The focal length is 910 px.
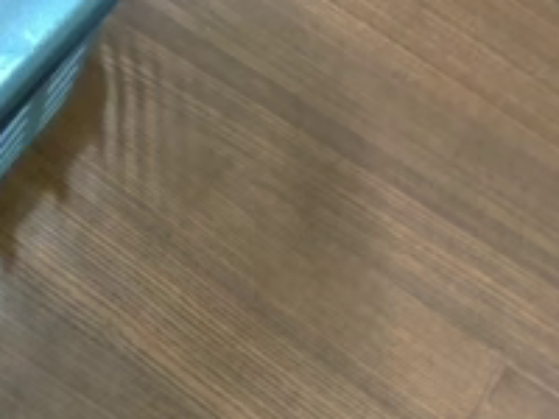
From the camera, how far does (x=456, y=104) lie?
0.47m

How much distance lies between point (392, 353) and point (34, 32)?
0.33 metres

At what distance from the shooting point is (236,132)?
0.44 meters

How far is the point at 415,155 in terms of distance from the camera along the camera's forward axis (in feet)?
1.51

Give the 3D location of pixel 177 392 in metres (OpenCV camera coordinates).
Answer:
(-0.047, 0.081, 0.413)

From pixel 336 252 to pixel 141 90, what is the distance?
12.2 cm

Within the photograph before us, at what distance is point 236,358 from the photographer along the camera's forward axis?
1.383 ft

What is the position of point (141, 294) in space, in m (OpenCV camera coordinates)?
(-0.064, 0.038, 0.417)

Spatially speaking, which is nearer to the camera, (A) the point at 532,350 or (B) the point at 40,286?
(B) the point at 40,286

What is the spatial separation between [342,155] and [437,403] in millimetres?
125

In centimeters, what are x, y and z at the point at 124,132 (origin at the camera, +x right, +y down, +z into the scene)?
(-7.4, -3.7, 42.8)

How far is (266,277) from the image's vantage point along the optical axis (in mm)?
431

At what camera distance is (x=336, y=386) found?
430mm

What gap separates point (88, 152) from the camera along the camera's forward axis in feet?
1.39

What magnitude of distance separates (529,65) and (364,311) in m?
0.16

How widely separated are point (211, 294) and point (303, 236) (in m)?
0.05

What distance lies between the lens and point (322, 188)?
0.45 m

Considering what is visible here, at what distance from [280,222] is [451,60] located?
127 mm

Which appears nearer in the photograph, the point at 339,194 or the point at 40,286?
the point at 40,286

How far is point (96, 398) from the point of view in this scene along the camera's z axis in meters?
0.40
